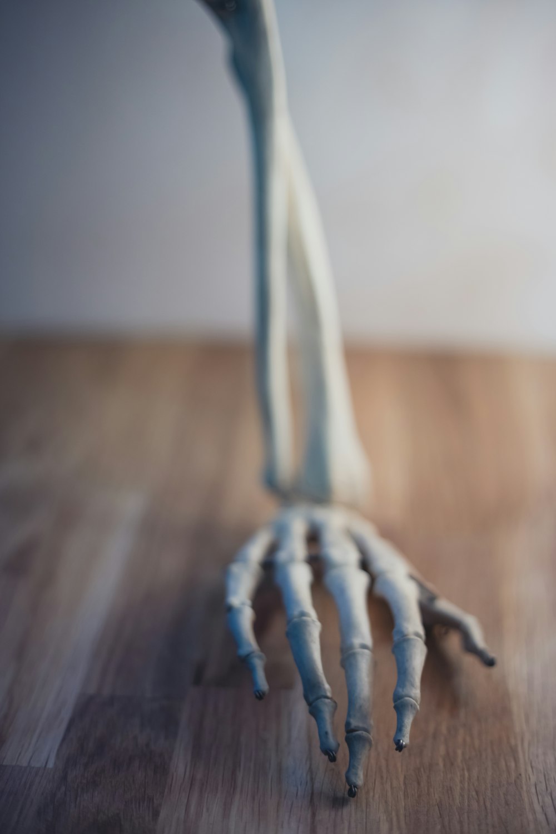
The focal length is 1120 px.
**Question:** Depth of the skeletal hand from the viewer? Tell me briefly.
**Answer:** Close to 18.9 in.

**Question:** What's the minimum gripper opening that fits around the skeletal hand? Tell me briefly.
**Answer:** Somewhere near 4.5 in.

